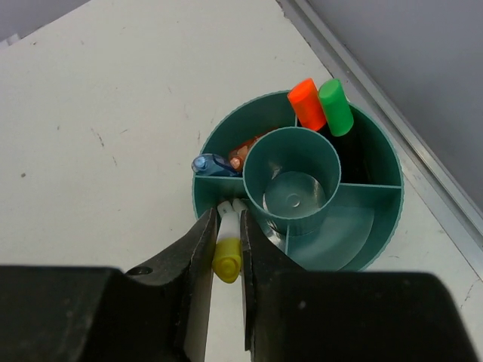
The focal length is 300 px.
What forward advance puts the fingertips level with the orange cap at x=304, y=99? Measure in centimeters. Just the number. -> 8.6
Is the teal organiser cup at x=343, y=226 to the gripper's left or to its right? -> right
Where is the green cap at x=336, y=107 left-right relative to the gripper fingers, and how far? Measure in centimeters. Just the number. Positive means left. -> -6.6
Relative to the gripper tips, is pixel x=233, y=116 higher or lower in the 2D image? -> higher
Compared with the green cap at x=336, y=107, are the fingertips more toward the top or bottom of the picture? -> bottom
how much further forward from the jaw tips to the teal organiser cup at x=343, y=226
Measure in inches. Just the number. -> 2.3
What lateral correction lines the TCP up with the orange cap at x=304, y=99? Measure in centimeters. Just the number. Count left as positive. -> -4.7
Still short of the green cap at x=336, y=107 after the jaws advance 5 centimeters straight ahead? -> yes
